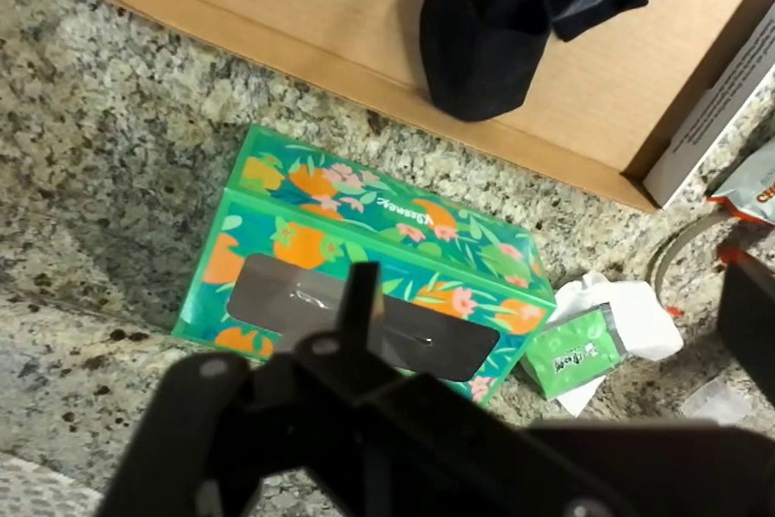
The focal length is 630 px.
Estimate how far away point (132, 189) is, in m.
0.449
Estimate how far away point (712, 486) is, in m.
0.084
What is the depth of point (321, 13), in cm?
38.8
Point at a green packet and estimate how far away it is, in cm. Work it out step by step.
Location: (573, 353)
Edges: (527, 372), (615, 332)
Span in the image = sqrt((615 - 527)^2 + (372 - 332)^2) = 97 px
True span ≈ 8.0 cm
Distance = focal length * true span / span in the image = 630 * 8.0 / 97 = 52.0 cm
